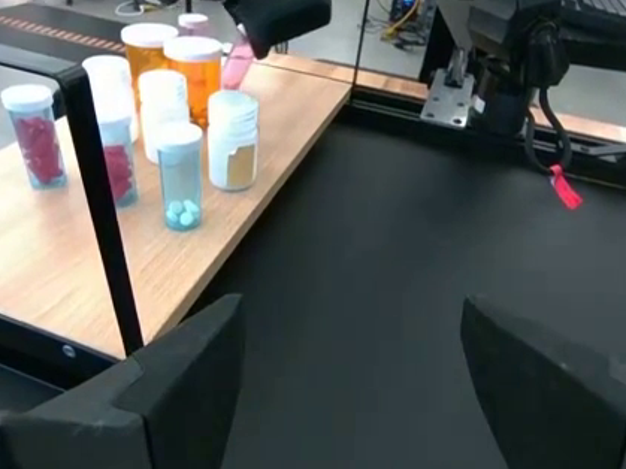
Input: What is the depth value of the spot at pixel (386, 402)? Tell me briefly.
Output: Estimated at 10.5 inches.
Input: The spot at pixel (414, 303) nearer to the lens than the spot at pixel (21, 54)?
Output: no
Input: Is the distance from the camera to the spot at pixel (33, 214) smaller than the distance from the camera to the spot at pixel (142, 384)?
Output: no
Input: distance from camera to the spot at pixel (136, 200)? Tell me briefly.
Output: 12.4 inches.
Input: Please verify whether the lens is less than 44 inches from the spot at pixel (538, 64).
Output: yes
Input: Distance from the spot at pixel (538, 64) to the spot at pixel (142, 384)? Answer in a sentence.
Output: My estimate is 20.1 inches.
